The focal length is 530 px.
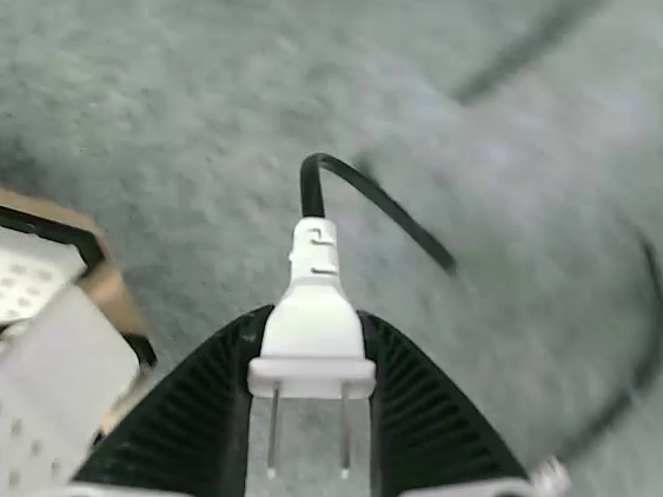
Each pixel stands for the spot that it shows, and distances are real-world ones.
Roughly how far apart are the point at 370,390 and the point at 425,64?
4.40 inches

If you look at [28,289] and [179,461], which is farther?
[28,289]

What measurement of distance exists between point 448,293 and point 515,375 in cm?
5.1

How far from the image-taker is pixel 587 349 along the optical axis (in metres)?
0.216

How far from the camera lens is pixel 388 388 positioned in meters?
0.100

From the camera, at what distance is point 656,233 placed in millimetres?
190

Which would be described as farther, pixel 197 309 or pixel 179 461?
pixel 197 309

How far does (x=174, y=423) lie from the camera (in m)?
0.087

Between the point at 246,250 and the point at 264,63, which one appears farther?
the point at 246,250

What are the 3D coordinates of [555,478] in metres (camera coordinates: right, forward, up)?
(0.107, 0.253, -0.110)

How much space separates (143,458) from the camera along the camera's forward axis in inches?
3.13

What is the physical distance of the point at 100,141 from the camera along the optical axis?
19.6 centimetres

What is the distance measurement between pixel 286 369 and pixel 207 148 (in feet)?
0.367

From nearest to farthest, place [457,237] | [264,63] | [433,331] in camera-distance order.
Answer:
[264,63], [457,237], [433,331]

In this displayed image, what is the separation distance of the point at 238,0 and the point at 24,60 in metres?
0.079

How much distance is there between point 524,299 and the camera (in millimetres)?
209

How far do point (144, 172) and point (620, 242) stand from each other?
7.00 inches

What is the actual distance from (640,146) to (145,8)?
0.557ft

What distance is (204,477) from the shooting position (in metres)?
0.079

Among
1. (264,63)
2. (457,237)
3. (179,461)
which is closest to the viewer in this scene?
(179,461)

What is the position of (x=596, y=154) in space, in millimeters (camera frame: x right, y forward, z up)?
(91, 180, 32)

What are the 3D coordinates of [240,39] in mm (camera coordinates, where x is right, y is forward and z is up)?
(-30, 174, 68)

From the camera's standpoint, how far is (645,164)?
0.588ft
